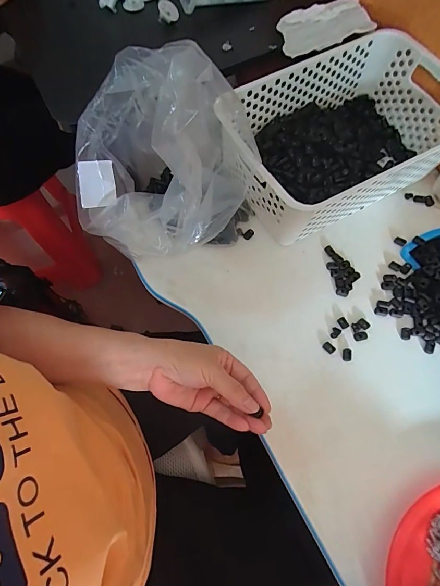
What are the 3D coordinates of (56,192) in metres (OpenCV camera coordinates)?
(-0.574, -0.350, 1.168)

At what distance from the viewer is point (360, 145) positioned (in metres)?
0.57

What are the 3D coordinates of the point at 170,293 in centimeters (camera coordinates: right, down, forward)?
(-6.9, 0.0, 47.3)

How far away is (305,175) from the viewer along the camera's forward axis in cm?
52.2

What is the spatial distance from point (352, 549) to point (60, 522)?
0.981 ft

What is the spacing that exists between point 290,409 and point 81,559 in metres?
0.26

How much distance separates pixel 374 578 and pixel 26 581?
13.04 inches

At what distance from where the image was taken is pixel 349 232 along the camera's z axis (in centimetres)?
52.6

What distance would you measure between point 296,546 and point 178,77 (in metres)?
0.59

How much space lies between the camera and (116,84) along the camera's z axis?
409 mm

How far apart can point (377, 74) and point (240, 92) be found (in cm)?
26.1

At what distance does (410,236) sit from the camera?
533 mm

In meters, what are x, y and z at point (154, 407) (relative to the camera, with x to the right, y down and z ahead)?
(-0.106, 0.182, 0.544)

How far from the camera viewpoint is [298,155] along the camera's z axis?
1.724 feet

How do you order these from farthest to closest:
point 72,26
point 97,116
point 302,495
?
point 72,26
point 97,116
point 302,495

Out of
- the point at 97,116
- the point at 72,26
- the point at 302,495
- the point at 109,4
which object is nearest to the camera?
the point at 302,495

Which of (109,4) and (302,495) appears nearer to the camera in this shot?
(302,495)

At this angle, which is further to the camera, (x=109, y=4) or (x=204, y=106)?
(x=109, y=4)

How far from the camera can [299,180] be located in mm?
522

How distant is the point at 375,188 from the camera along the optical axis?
1.572ft

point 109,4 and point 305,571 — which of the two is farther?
point 109,4

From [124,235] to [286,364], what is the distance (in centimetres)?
26.6

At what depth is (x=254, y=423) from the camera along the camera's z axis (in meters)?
0.34
